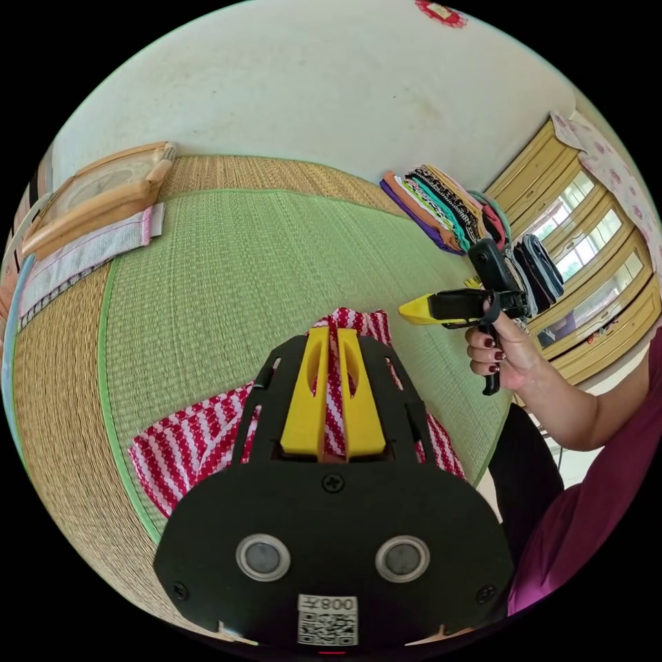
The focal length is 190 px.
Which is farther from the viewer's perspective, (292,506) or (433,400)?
(433,400)

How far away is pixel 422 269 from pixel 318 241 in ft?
1.158

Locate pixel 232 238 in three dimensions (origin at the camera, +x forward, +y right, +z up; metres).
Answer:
(0.293, -0.176, 0.174)

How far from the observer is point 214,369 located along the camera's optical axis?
19.8cm

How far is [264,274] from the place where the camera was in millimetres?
288

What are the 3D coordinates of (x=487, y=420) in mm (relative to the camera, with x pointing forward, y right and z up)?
(355, 374, -200)

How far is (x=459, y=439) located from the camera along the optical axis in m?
0.298

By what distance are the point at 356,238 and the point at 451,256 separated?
2.152ft

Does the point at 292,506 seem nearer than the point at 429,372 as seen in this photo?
Yes

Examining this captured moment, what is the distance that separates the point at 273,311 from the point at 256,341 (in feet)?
0.175

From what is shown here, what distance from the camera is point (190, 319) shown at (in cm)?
20.9

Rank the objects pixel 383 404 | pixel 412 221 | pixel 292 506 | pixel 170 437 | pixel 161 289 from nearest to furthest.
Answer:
pixel 292 506, pixel 383 404, pixel 170 437, pixel 161 289, pixel 412 221

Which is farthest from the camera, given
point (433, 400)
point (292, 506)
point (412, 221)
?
point (412, 221)

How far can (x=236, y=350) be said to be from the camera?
0.220m

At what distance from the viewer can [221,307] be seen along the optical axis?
0.235m

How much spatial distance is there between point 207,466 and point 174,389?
0.303 ft

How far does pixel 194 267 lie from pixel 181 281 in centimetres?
3.2

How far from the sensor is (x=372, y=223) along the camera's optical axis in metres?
0.547

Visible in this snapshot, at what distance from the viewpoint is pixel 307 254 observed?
0.351m

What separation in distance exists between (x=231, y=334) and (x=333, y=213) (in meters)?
0.435

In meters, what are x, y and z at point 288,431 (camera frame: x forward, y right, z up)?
(0.067, -0.016, -0.035)

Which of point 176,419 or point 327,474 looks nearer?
point 327,474

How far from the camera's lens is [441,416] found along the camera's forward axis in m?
0.307
